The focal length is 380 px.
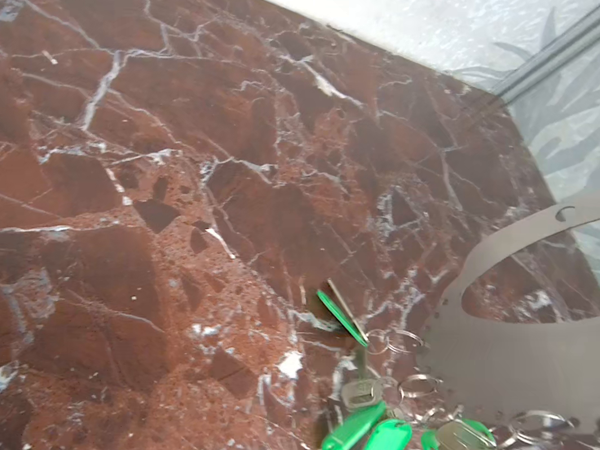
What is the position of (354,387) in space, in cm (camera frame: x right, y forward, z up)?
(3.6, 27.8, -10.8)

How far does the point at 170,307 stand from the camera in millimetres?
217

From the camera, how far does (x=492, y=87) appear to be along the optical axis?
0.78m

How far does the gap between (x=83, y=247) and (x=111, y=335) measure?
0.05 meters

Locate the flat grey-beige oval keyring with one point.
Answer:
(542, 360)

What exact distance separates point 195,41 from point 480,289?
36.5cm

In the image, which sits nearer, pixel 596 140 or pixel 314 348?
pixel 314 348

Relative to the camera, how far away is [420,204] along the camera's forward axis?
0.45m

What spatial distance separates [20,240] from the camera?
177 mm

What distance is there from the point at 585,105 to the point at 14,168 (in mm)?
818

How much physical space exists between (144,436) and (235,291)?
10.4cm

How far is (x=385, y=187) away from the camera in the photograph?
425 mm

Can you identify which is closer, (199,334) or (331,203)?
(199,334)

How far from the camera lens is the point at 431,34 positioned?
2.140 feet

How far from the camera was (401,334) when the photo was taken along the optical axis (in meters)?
0.34

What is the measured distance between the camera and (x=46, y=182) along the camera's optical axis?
201 mm

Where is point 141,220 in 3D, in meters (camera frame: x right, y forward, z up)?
(-0.102, 0.231, 0.003)

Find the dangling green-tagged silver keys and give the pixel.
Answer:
(384, 436)

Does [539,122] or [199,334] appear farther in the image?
[539,122]
